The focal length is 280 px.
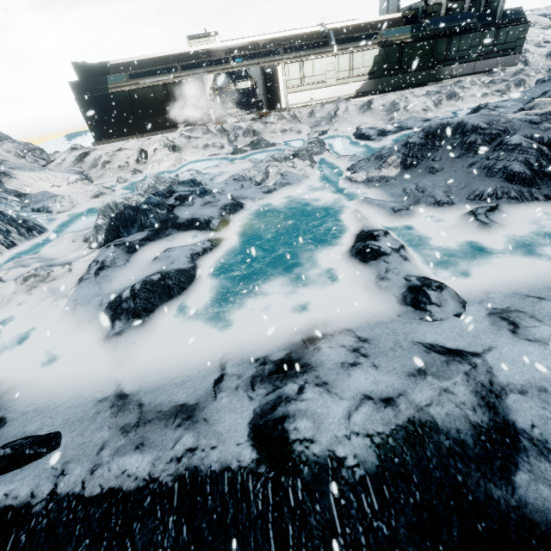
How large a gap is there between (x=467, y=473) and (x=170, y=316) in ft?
16.3

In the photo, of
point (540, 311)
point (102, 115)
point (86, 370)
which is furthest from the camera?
point (102, 115)

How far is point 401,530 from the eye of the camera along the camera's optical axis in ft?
7.72

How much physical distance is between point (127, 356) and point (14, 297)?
423 cm

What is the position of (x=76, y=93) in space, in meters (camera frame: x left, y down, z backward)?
(13.51, -12.34, -18.67)

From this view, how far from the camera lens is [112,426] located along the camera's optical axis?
3.52 metres

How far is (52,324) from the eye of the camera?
572cm

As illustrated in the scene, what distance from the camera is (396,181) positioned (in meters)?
8.73

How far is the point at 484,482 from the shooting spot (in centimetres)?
248

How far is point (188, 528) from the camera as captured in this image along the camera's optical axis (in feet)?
8.62

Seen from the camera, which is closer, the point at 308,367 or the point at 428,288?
the point at 308,367

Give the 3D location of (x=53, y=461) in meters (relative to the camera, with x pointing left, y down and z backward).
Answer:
(2.59, 2.18, -3.22)

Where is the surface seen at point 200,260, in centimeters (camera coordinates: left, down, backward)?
(186, -37, -680)

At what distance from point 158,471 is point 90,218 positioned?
36.8 feet

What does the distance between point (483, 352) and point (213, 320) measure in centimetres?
429

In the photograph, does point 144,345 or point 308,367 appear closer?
point 308,367

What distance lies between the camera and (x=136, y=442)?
324 centimetres

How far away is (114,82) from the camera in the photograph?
1888 cm

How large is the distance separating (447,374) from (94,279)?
7.25 m

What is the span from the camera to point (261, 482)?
8.92 ft

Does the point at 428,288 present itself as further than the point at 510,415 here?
Yes

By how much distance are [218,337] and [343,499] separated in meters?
3.03

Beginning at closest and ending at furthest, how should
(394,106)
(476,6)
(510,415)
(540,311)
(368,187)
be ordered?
(510,415) → (540,311) → (368,187) → (394,106) → (476,6)
